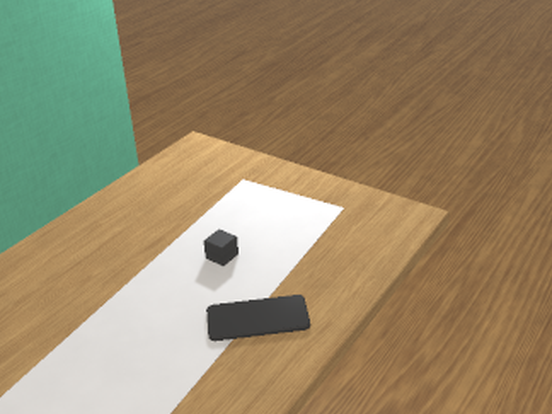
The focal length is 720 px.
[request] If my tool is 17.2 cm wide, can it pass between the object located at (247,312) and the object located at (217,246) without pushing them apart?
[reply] nope
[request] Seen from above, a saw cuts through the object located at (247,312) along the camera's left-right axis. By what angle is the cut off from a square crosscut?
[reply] 84°
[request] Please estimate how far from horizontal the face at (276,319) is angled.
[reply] 0°
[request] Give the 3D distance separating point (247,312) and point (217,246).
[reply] 13.2 cm
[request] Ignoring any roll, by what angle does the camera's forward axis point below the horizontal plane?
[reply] 34°
